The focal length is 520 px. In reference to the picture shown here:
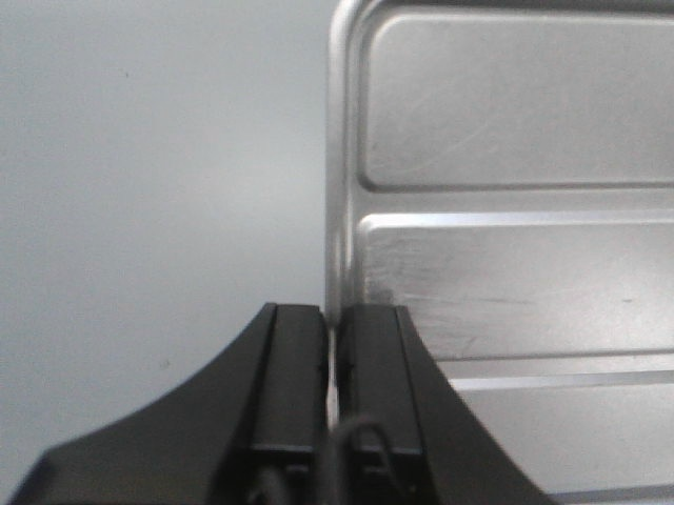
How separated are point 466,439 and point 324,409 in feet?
0.07

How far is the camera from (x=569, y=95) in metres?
0.12

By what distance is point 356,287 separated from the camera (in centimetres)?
12.6

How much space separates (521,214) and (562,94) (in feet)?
0.10

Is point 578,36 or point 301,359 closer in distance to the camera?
point 301,359

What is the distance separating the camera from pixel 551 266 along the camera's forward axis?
0.13m

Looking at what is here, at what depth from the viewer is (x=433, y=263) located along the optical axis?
0.13 metres

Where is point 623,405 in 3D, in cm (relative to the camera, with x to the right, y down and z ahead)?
(8.0, 4.8, 14.1)

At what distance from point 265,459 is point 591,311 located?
0.10 m

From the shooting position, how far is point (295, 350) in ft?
0.31

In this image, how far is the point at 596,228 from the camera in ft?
0.42

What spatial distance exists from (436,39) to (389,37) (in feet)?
0.04

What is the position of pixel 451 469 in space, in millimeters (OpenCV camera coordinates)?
(16, 30, 66)

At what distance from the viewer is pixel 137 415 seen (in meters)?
0.07

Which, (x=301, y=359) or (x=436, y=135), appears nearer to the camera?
(x=301, y=359)

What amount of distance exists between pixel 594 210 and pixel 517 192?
0.066 feet

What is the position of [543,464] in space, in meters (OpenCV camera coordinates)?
(0.060, 0.064, 0.143)

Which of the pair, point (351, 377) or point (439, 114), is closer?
point (351, 377)

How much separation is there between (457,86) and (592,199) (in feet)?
0.14

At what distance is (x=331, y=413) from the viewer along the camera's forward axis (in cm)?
7.8

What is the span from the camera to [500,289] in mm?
131
